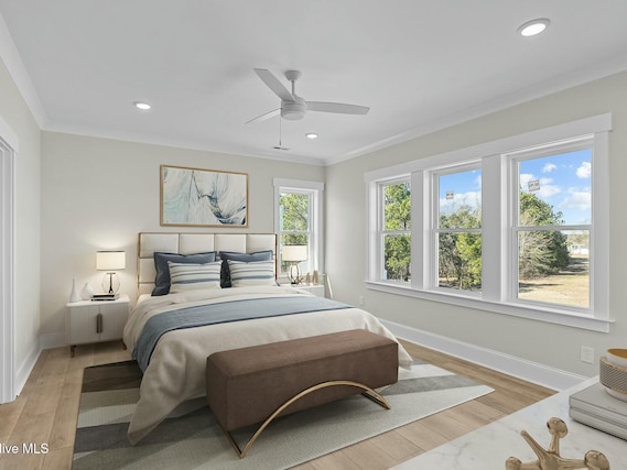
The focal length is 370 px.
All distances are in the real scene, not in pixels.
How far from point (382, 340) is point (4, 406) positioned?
2.83m

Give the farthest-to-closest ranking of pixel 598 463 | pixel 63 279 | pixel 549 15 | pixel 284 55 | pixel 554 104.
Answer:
pixel 63 279 → pixel 554 104 → pixel 284 55 → pixel 549 15 → pixel 598 463

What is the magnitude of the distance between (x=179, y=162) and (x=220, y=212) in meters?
0.86

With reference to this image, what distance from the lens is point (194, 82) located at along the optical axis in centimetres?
308

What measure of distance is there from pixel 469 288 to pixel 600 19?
2.55 m

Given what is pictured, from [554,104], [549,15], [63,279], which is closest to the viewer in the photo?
[549,15]

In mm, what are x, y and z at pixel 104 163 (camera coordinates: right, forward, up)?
(-2512, 4372, 859)

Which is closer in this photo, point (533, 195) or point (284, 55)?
point (284, 55)

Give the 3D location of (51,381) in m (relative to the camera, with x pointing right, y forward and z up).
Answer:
(-2.29, 3.17, -1.28)

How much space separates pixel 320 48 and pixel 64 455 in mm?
3013

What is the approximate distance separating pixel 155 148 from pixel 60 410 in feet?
10.3

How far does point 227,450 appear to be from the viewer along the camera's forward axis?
2.19 m

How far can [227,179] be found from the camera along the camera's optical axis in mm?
5172

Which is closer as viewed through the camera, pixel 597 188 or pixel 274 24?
pixel 274 24

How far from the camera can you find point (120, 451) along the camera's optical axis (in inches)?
84.6

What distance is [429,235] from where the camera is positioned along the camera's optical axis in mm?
4433

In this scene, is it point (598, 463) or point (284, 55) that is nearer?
point (598, 463)

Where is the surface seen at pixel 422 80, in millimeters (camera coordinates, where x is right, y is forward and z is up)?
(899, 3110, 1276)

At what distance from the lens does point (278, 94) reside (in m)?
2.71

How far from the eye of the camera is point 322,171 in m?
6.08

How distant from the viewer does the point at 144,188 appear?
15.2ft

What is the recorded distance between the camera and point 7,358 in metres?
2.70

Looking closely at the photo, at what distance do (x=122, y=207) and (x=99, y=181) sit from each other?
1.30 feet
